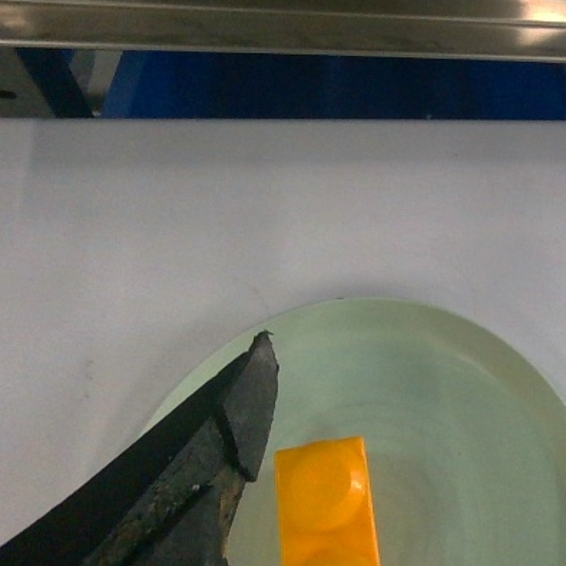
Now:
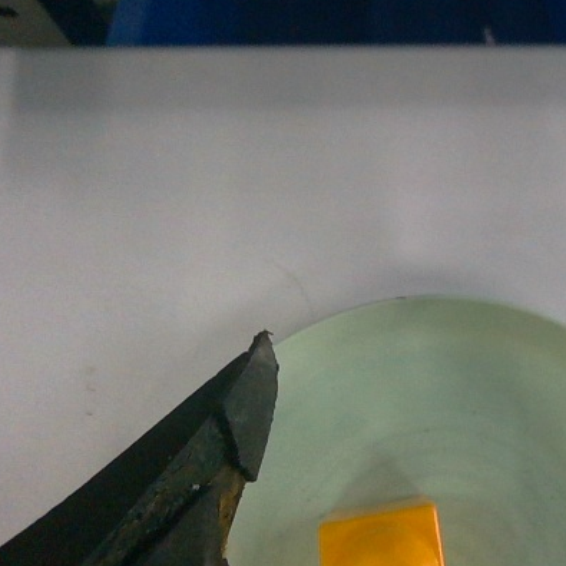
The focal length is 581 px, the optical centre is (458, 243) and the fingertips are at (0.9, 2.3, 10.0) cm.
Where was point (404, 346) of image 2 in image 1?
[343, 339]
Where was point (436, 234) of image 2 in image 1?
[370, 256]
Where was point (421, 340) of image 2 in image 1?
[357, 334]
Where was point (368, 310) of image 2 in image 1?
[315, 307]
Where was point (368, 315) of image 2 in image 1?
[314, 315]
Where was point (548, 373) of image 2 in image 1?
[457, 359]
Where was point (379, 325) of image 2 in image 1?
[322, 324]
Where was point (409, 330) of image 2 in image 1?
[346, 326]
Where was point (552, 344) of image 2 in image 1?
[460, 335]
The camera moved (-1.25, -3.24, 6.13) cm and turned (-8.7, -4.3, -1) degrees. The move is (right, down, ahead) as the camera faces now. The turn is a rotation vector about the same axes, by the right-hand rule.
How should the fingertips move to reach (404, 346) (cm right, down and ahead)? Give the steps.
Match in image 1: (343, 339)
Lens distortion: small
Without the rotation = (343, 339) rotated by (8.7, 4.3, 1) degrees = (388, 248)
Disparity in y = 248 - 346 = -98 px
Pixels from centre = 248 - 243 = 5 px
Depth = (focal length × move down - pixels from centre × move ahead) / disparity = (581 × (-3.24) - 5 × 6.13) / (-98) = (-1882.44 - 30.65) / (-98) = -1913.09 / (-98) = 19.5 cm
Right of the camera = (x - centre x) × depth / focal length = (404 - 458) × 19.5 / 581 = -1.8 cm
Down from the camera = (y - centre y) × depth / focal length = (346 - 243) × 19.5 / 581 = 3.5 cm
Offset = (right, down, depth) - fingertips = (-1.8, 3.5, 19.5) - (0.9, 2.3, 10.0) = (-2.7, 1.2, 9.5) cm
Between the fingers? no
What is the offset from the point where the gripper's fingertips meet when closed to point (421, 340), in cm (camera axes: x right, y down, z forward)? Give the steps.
Match in image 1: (357, 334)
Lens distortion: small
Without the rotation = (357, 334) rotated by (8.7, 4.3, 1) degrees = (402, 243)
Disparity in y = 243 - 340 = -97 px
Pixels from centre = 243 - 243 = 0 px
Depth = (focal length × move down - pixels from centre × move ahead) / disparity = (581 × (-3.24) - 0 × 6.13) / (-97) = (-1882.44 - 0) / (-97) = -1882.44 / (-97) = 19.4 cm
Right of the camera = (x - centre x) × depth / focal length = (421 - 458) × 19.4 / 581 = -1.2 cm
Down from the camera = (y - centre y) × depth / focal length = (340 - 243) × 19.4 / 581 = 3.2 cm
Offset = (right, down, depth) - fingertips = (-1.2, 3.2, 19.4) - (0.9, 2.3, 10.0) = (-2.1, 0.9, 9.4) cm
Between the fingers? no
